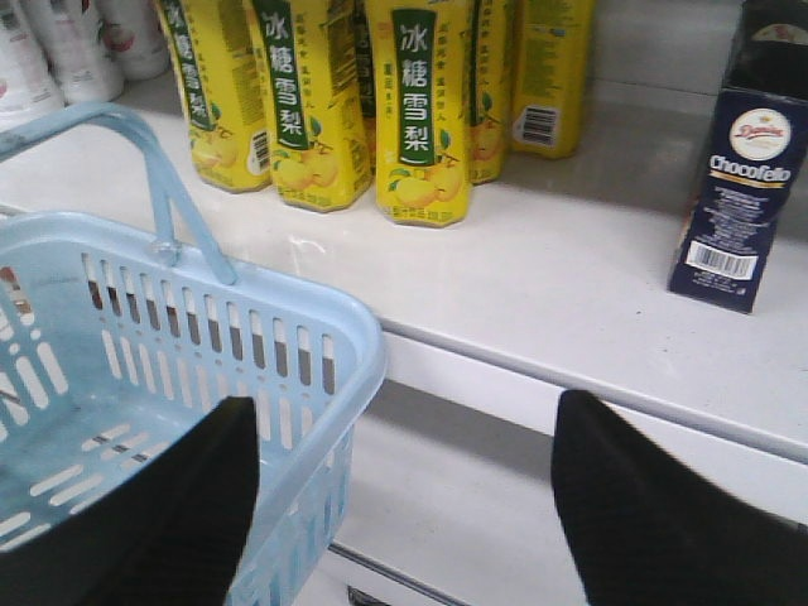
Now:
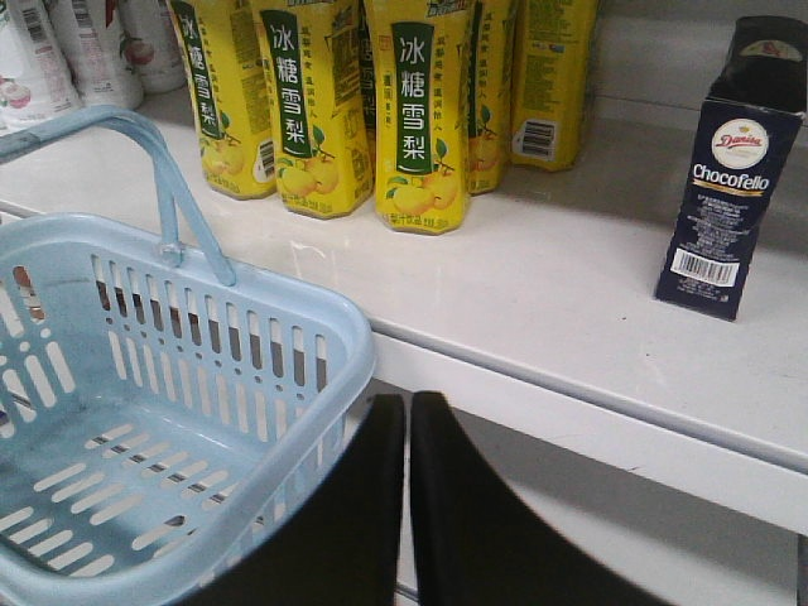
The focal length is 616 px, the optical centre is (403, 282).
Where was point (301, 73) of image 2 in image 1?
[295, 63]
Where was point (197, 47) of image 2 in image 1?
[184, 35]
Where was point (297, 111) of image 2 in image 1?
[292, 102]
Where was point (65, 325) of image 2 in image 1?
[55, 325]
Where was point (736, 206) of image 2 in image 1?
[756, 198]
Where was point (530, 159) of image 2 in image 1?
[531, 146]
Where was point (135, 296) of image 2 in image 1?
[129, 295]
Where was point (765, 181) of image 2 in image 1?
[787, 172]
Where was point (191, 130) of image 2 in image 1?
[179, 121]
